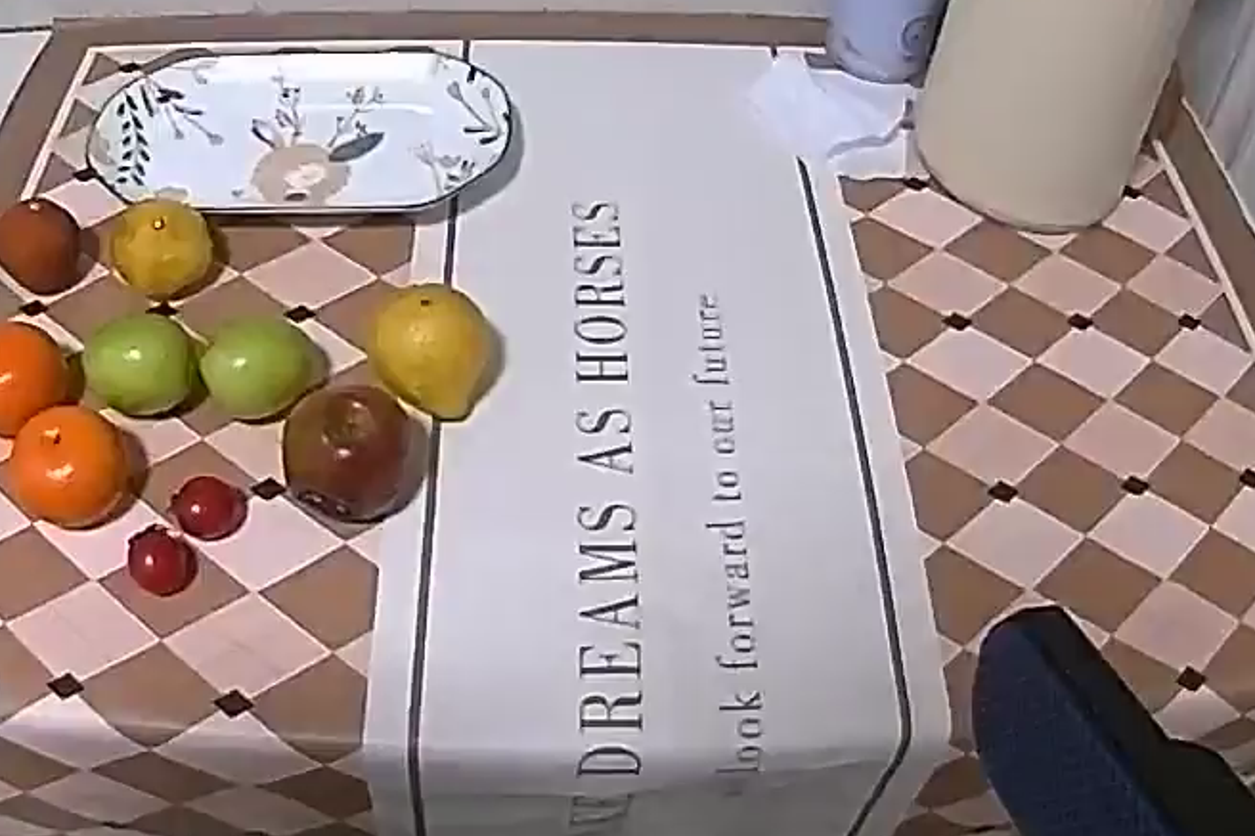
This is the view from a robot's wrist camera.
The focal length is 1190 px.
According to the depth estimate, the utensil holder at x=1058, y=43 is 0.626 metres from the camera.
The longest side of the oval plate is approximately 0.283 metres.
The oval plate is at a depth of 0.787 metres.
